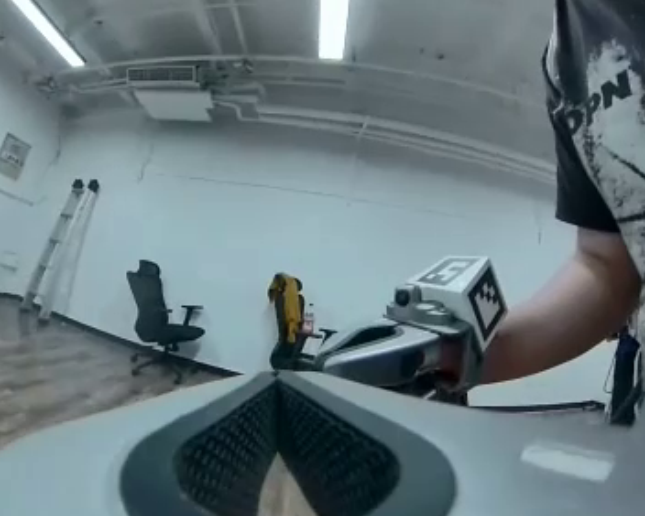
How much distance separates the camera from the spot at pixel (288, 108), in feet? Roughly is fine.
9 feet
What's the 3D distance the spot at pixel (462, 202) to the spot at pixel (292, 85), in feet? Roughly is fine.
8 feet
Can you estimate how far the spot at pixel (462, 139) is from the spot at pixel (292, 143), in feet? Roughly is fine.
6 feet
If I'm looking through this camera, how far away is the spot at pixel (116, 258), in feet? Roughly is fine.
9 feet
4 feet — is the spot at pixel (110, 370) closer than that to the camera? (Y/N)
N
Please determine how far apart the spot at pixel (288, 108) and the spot at pixel (110, 370) are. [feet] Roughly is fine.
10 feet
Estimate the distance between the camera and the spot at pixel (292, 143). [feet] Roughly is fine.
10 feet
